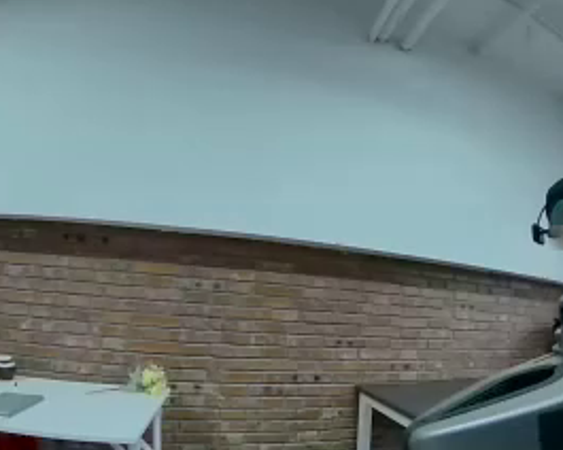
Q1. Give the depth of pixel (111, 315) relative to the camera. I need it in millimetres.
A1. 1375

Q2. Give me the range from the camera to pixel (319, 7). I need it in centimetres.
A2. 194.7

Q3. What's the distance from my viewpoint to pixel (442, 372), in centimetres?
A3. 152.9

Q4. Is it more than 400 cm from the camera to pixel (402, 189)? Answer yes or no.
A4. No.

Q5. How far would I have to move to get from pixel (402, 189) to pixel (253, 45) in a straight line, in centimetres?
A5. 113.5

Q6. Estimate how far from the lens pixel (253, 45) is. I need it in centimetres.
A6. 176.4

